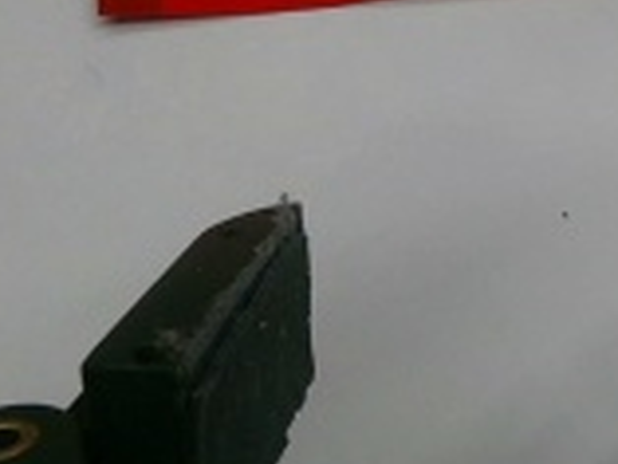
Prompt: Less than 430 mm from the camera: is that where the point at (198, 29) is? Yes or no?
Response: yes

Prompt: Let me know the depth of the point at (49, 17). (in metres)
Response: The depth is 0.211 m.

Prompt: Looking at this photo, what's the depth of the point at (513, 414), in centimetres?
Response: 14.7 cm from the camera.

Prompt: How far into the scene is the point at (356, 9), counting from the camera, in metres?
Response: It's roughly 0.207 m from the lens.

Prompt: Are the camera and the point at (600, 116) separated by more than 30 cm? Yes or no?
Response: no

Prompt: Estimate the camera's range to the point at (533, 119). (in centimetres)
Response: I'd estimate 18.4 cm.

